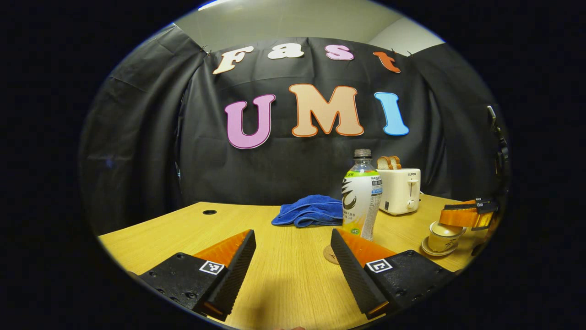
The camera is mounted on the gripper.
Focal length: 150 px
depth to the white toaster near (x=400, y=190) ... 37.9cm
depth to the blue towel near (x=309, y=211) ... 39.4cm
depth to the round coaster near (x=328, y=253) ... 23.5cm
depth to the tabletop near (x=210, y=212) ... 48.4cm
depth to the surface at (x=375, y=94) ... 66.0cm
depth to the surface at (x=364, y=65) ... 65.3cm
